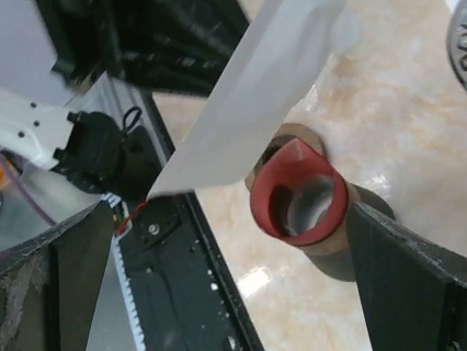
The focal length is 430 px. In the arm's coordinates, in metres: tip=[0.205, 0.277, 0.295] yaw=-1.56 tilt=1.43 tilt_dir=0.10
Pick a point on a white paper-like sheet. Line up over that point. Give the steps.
White paper-like sheet: pixel (304, 23)
Going straight down, the gripper lands at: (412, 324)
Error right in the picture ~ 0.036 m, after correcting for the viewing angle (in raw pixels, the point is left of the landing spot)
Error up in the picture ~ 0.068 m
Picture right, in the arm's axes = (cos(yaw), sin(yaw)) = (cos(-1.56), sin(-1.56)) = (0.011, -1.000)
Picture up, in the arm's axes = (-sin(yaw), cos(yaw)) = (1.000, 0.011)
Move = error right * picture right + error up * picture up = 0.036 * (0.011, -1.000) + 0.068 * (1.000, 0.011) = (0.068, -0.035) m
Goal = tip + move = (0.205, 0.277) + (0.068, -0.035) = (0.273, 0.242) m
Length of the move = sqrt(0.068**2 + (-0.035)**2) = 0.076 m
Lined up already (within 0.02 m)? 0.076 >= 0.02, so no
